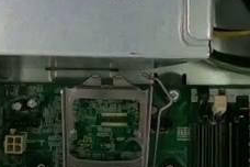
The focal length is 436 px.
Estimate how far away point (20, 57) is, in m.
0.12
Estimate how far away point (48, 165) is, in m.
0.25
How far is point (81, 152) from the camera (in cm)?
25.3
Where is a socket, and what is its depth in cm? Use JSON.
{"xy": [106, 130], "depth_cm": 25.6}
